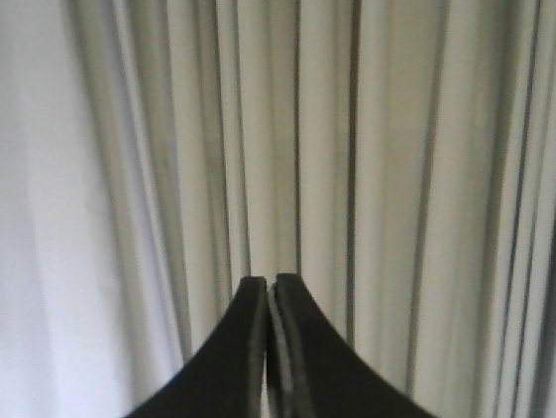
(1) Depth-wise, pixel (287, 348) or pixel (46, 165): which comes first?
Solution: Pixel (287, 348)
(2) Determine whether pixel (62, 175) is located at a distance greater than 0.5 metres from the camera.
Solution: Yes
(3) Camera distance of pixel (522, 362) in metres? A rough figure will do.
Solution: 1.04 metres
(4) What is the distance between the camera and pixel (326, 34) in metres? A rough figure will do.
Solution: 0.86 metres
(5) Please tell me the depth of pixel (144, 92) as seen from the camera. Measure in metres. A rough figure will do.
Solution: 0.90 metres
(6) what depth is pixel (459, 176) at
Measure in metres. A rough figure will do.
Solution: 0.95 metres
